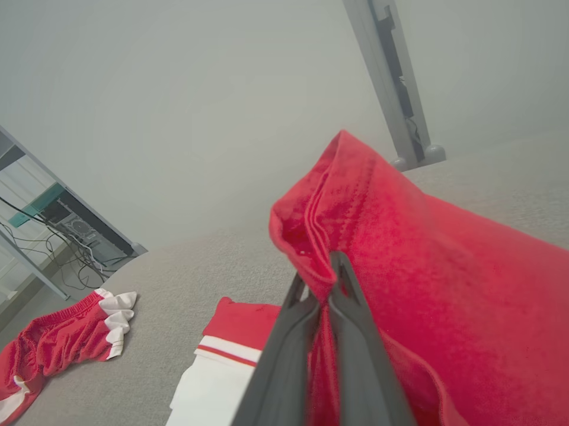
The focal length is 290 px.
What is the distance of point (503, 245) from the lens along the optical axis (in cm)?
17.7

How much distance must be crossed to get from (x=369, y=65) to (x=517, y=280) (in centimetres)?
47.9

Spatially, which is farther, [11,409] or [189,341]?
[11,409]

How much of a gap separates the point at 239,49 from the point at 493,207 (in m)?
0.527

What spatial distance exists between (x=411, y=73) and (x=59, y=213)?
1.787m

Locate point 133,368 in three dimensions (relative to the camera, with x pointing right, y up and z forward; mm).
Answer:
(-153, -159, 302)

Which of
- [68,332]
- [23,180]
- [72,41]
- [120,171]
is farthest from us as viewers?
[23,180]

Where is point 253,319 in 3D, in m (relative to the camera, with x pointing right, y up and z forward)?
(-0.025, -0.088, 0.240)

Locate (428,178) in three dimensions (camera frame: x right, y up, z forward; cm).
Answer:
(15.3, 3.7, 30.0)

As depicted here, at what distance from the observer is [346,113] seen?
588 millimetres

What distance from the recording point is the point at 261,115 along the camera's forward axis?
645mm

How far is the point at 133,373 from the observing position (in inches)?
11.70

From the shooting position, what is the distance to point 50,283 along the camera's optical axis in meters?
1.759

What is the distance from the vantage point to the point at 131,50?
0.639 metres

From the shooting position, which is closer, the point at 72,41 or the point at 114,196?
the point at 72,41

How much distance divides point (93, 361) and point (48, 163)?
2.650 feet

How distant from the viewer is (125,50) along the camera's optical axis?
0.643m

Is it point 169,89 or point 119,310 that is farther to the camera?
point 169,89

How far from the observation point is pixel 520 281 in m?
0.149

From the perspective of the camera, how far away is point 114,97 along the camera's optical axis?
72.6 centimetres

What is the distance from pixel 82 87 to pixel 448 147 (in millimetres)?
818

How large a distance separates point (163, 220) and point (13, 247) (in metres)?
1.202

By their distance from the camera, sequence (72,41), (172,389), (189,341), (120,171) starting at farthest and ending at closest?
(120,171)
(72,41)
(189,341)
(172,389)
